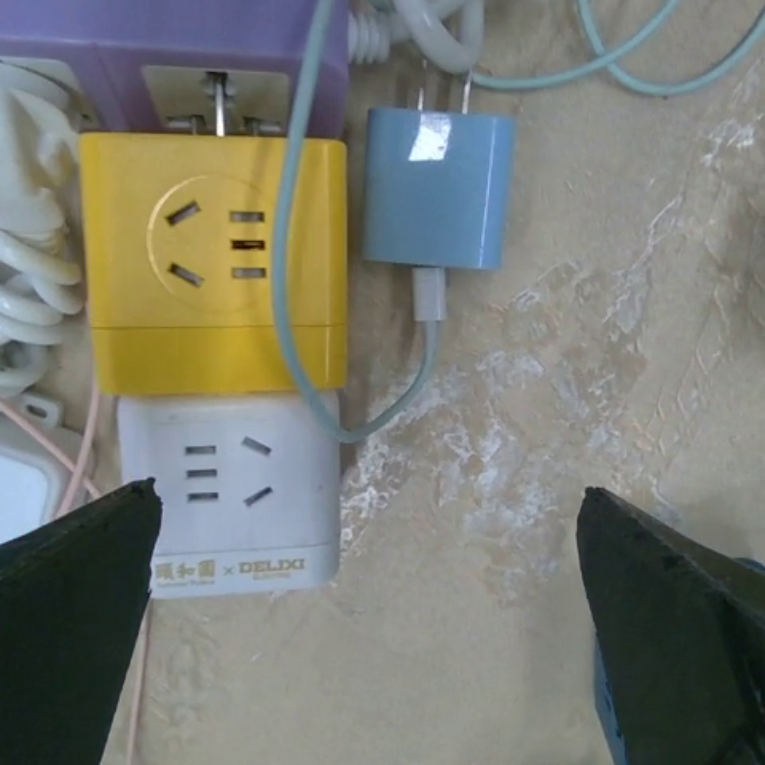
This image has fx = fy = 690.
the white adapter at x=230, y=494 L-R distance from jaws (cm)	4 to the left
fingers to the yellow cube at x=206, y=263 forward along the tool axis (cm)	4
the blue charger at x=437, y=184 left/right of gripper	right
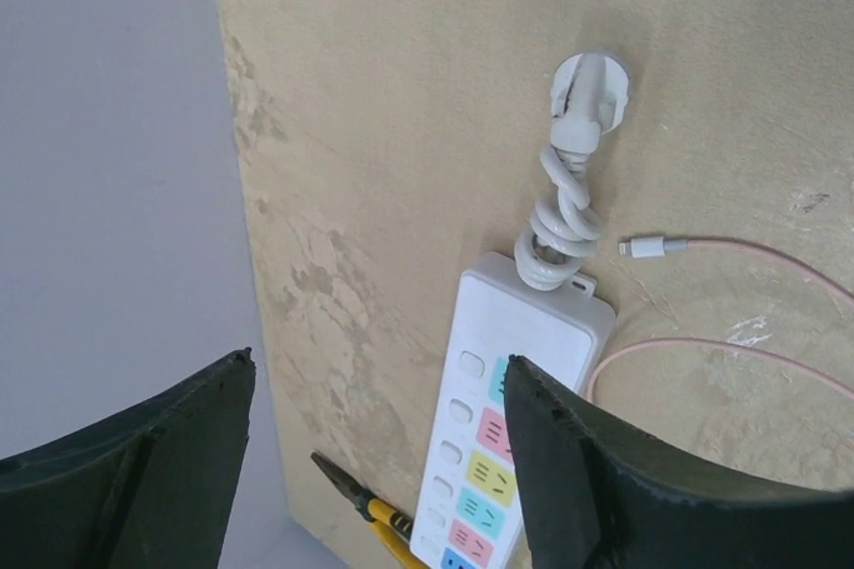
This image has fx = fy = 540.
the white power strip at x=477, y=400 L-R distance from jaws (cm)	5 to the right
fingers to the white power strip at x=477, y=400 forward along the tool axis (cm)	8
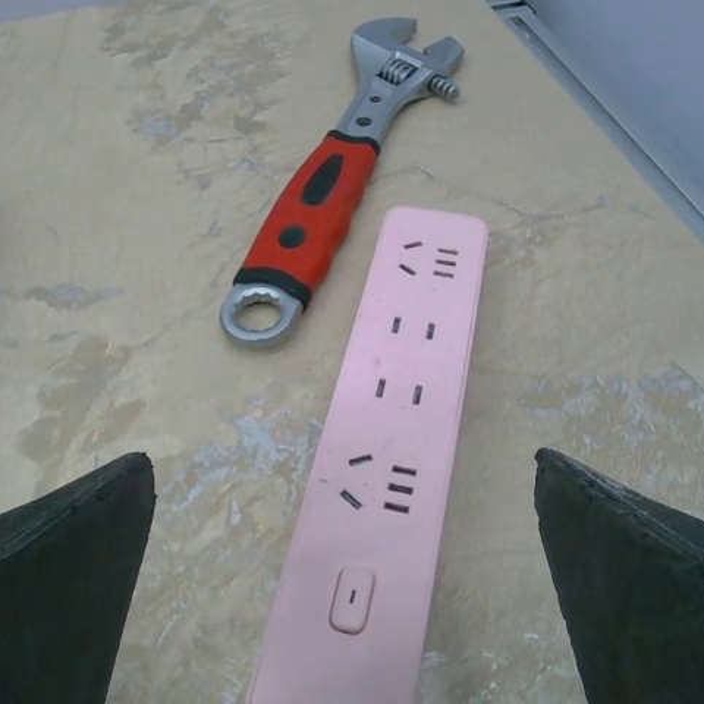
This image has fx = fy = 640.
the pink power strip at x=407, y=367 L-R distance from jaws (cm)	2 to the right
fingers to the red-handled wrench at x=324, y=198 forward along the tool axis (cm)	17
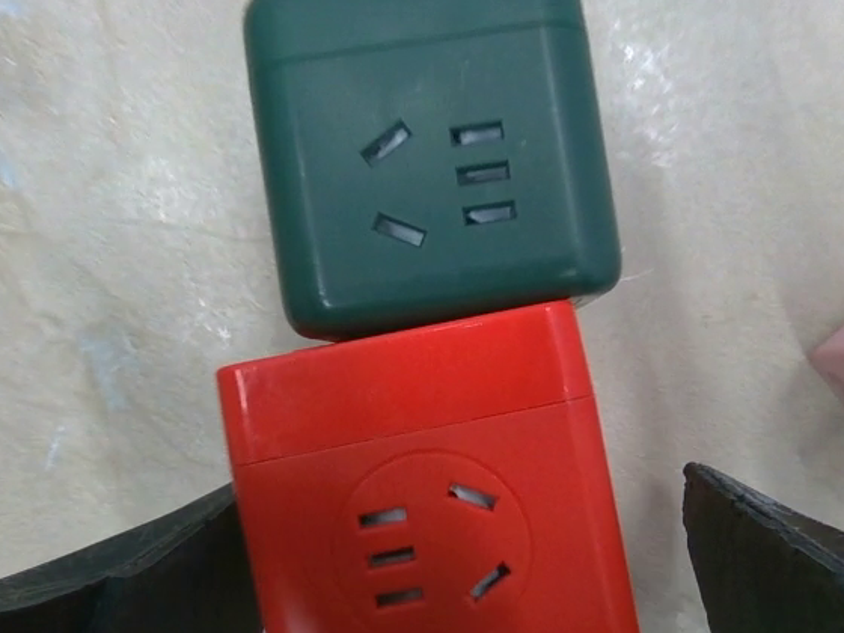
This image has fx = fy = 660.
fingers to the dark green cube at x=431, y=159 forward along the tool axis (cm)	1
